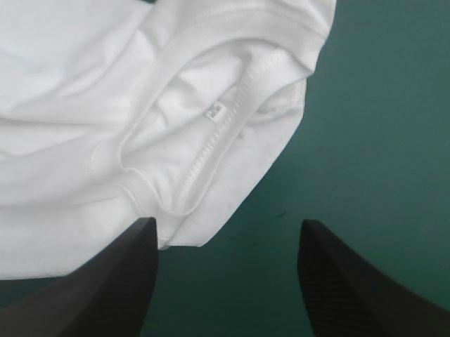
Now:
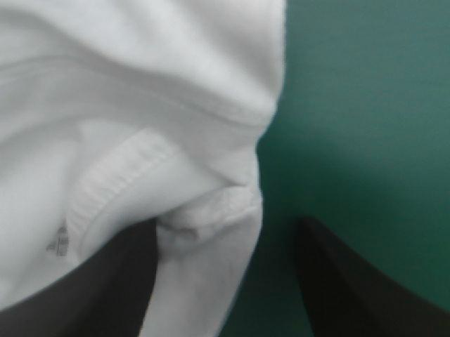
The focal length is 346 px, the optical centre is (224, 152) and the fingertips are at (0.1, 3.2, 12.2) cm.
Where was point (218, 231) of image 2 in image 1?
[287, 111]
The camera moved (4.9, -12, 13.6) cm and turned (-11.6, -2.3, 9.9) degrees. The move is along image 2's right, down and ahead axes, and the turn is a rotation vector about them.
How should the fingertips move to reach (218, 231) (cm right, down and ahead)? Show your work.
Same point in image 1: (287, 111)
Lens distortion: small
With the camera's turn undone = (287, 111) rotated by (11.6, 2.3, -9.9) degrees = (290, 25)
Disparity in y = 25 − 231 = -206 px
Pixels from centre = 25 − 152 = -127 px
Depth = (focal length × move down − pixels from centre × move ahead) / disparity = (346 × (-12) − (-127) × 13.6) / (-206) = (-4152 − (-1727.2)) / (-206) = -2424.8 / (-206) = 11.8 cm
Right of the camera = (x − centre x) × depth / focal length = (218 − 224) × 11.8 / 346 = -0.2 cm
Down from the camera = (y − centre y) × depth / focal length = (231 − 152) × 11.8 / 346 = 2.7 cm
From the fingertips = (right, down, depth) − fingertips = (-0.2, 2.7, 11.8) − (0.1, 3.2, 12.2) = (-0.3, -0.5, -0.4) cm
Between the fingers? yes
